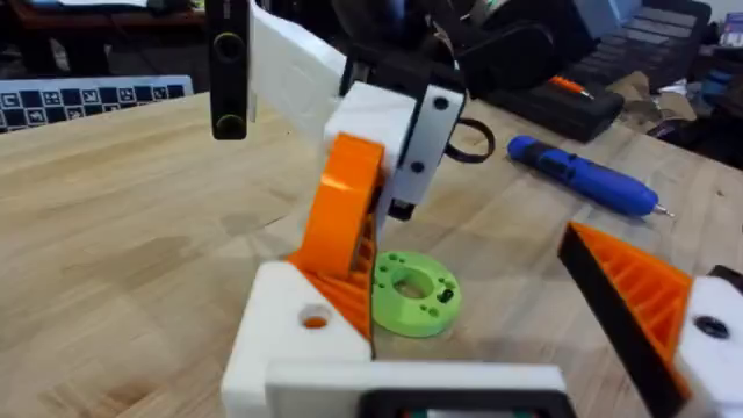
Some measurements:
How broad is the blue screwdriver at <594, 180>?
43 mm
Who is nearer to the camera, the blue screwdriver at <594, 180> or the bright green round disc at <416, 295>?
the bright green round disc
Determine the length of the blue screwdriver at <594, 180>.
241 mm
